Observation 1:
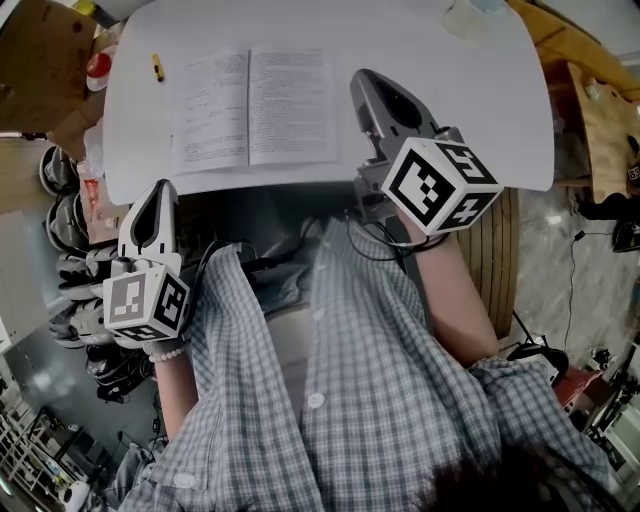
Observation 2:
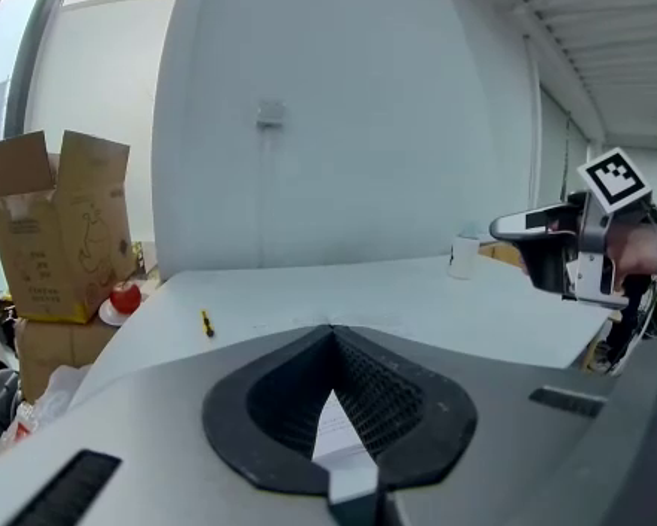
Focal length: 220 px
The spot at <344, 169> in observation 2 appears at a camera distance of 76.3 cm.
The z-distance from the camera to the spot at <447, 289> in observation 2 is 59.7 cm.
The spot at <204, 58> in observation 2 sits 46.3 cm from the camera.
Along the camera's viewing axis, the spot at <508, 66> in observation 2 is 90.3 cm out.
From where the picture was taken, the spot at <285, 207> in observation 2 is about 73.9 cm away.
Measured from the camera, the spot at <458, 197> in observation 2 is 102.8 cm away.
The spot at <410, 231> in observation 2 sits 97.0 cm from the camera.
